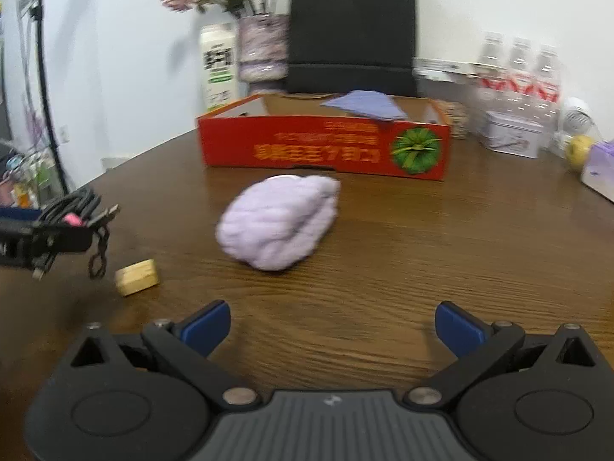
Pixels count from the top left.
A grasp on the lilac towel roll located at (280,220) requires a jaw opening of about 7.2 centimetres.
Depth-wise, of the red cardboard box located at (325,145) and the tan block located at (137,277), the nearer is the tan block.
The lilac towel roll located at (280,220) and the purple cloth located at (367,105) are 22.0 centimetres apart.
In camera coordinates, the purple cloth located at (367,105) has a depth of 35.6 centimetres.
